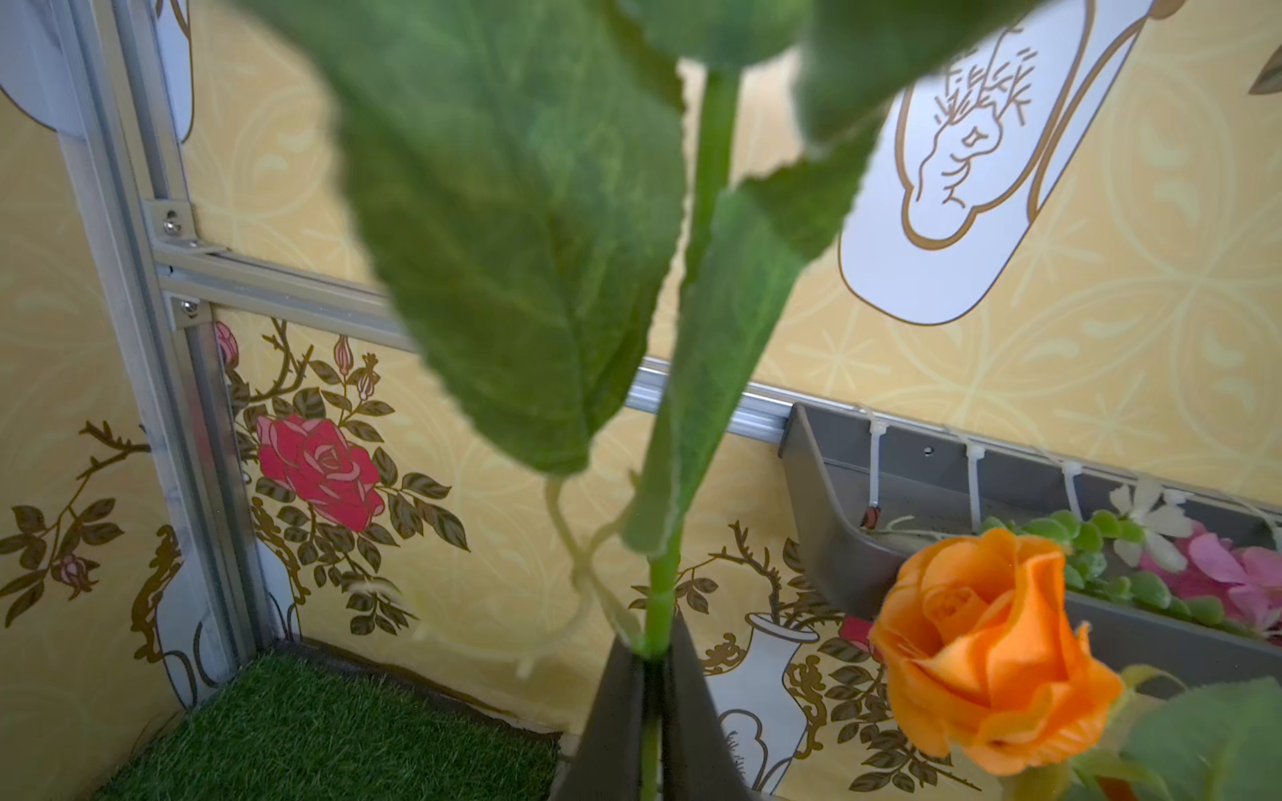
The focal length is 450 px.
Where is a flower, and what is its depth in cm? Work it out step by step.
Pixel: (999, 685)
Edges: (889, 702), (1067, 621)
Span in pixels = sqrt((1067 - 889)**2 + (702 - 621)**2) = 196 px
Real span ~ 5.9 cm
Depth = focal length * real span / span in pixels = 450 * 5.9 / 196 = 13.5 cm
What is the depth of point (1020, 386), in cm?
30.3
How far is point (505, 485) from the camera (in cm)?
39.5
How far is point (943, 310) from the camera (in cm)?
29.4
